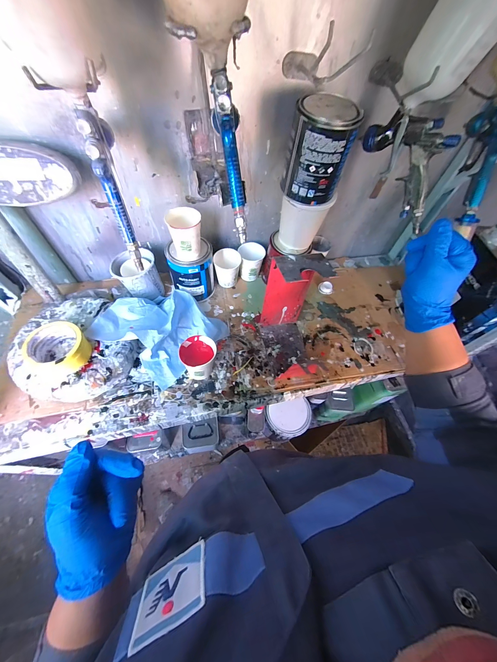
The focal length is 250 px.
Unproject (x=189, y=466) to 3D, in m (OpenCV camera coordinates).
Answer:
(-0.293, 0.675, 1.230)

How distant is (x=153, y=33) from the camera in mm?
337

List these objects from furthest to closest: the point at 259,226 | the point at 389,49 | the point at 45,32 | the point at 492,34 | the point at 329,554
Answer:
the point at 259,226
the point at 389,49
the point at 492,34
the point at 45,32
the point at 329,554

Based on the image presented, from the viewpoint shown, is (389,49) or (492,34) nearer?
(492,34)

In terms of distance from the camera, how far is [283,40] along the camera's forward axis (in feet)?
1.23

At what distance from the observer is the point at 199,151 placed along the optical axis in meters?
0.47

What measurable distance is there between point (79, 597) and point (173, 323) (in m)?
0.45

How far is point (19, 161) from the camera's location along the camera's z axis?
14.68 inches

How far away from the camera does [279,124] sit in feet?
1.54

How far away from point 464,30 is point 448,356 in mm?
429

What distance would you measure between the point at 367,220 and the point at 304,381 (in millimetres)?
517

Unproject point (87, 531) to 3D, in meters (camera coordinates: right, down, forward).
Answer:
(-0.136, 0.169, 0.208)

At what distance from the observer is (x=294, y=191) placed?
1.530 feet

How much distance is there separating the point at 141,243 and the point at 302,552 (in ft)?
2.11

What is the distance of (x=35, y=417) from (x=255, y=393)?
443mm

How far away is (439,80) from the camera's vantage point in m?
0.36

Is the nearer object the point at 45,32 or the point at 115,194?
the point at 45,32

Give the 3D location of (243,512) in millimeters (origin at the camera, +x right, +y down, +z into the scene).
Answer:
(-6, 210, 284)

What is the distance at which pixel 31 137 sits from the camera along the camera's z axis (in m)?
0.40

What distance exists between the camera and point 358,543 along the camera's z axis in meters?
0.20

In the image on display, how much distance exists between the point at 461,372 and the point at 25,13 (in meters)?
0.60

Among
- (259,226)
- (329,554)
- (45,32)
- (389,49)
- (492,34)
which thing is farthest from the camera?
(259,226)

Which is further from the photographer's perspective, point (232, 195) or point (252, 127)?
point (252, 127)
